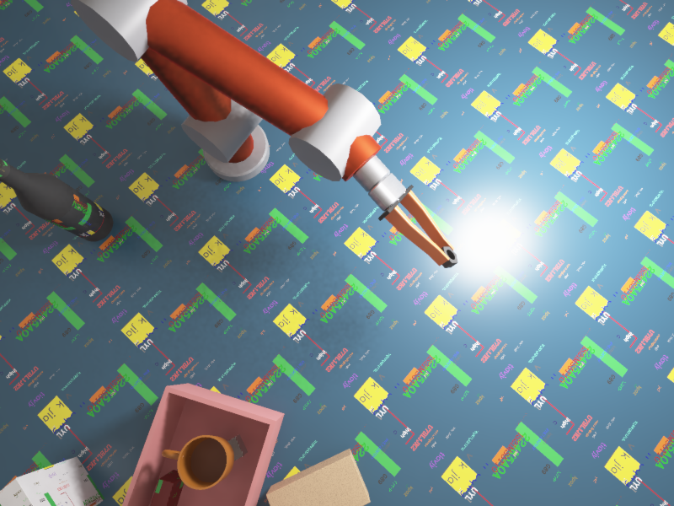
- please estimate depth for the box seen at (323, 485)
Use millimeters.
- Around 804 mm
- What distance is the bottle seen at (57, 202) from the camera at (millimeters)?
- Around 802 mm
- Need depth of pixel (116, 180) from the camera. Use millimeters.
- Around 1011 mm
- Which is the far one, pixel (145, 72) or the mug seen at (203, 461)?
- Pixel (145, 72)
